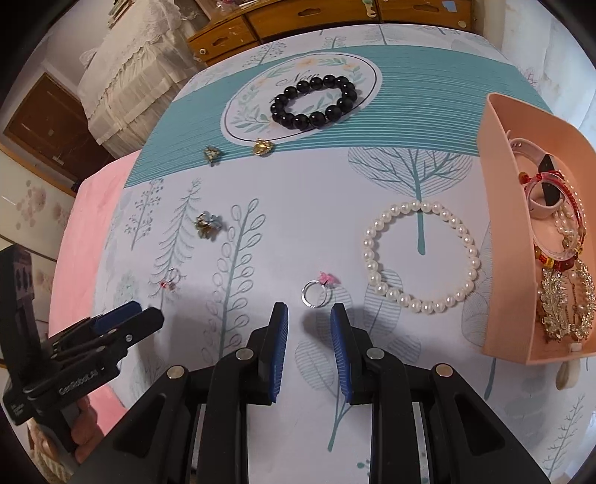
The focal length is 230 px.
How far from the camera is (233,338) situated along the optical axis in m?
0.150

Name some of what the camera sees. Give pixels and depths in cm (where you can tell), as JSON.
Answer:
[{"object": "pink tray", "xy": [499, 223], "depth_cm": 10.2}, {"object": "black bead bracelet", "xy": [298, 119]}, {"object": "pink stone", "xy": [316, 292], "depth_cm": 14.1}, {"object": "white pearl bracelet", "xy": [373, 257]}]

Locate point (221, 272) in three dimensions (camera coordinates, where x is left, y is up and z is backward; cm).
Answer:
(6.7, -1.3, -17.0)

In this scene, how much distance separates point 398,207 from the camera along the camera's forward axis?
13.6 cm

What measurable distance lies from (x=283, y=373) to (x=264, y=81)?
342mm

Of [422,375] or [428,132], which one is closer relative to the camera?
[422,375]

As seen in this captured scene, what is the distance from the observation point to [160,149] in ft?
0.942

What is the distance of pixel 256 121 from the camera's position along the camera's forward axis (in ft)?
0.711

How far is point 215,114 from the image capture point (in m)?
0.257

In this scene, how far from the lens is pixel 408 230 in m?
0.133

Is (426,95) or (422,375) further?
(426,95)

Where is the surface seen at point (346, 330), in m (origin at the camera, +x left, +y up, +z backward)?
(-0.017, -0.032, -0.093)

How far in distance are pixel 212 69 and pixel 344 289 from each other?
0.547 m

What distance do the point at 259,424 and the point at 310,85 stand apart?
1.038 ft

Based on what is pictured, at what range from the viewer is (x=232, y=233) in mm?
177

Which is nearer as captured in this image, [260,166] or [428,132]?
[428,132]

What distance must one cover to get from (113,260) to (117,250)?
0.017 metres

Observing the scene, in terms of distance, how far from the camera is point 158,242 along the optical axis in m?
0.212
